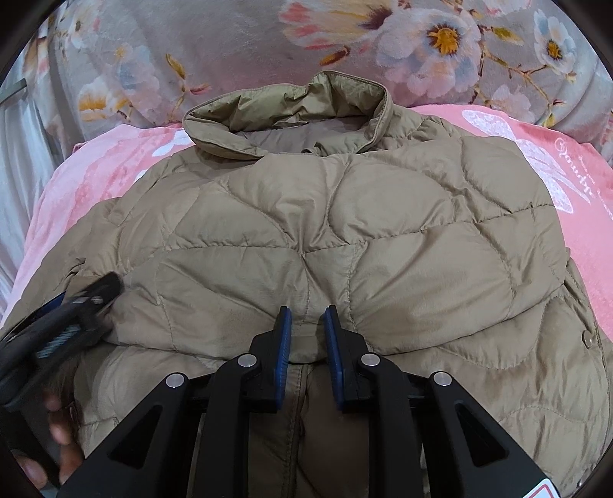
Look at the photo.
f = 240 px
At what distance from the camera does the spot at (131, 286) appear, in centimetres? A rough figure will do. 13 cm
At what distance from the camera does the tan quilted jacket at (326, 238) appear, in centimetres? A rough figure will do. 13 cm
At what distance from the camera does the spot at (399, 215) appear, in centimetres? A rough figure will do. 13 cm
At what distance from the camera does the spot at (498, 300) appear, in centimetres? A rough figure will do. 9 cm
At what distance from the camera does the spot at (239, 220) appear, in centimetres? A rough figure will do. 14 cm
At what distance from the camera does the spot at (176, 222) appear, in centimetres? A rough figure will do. 15 cm
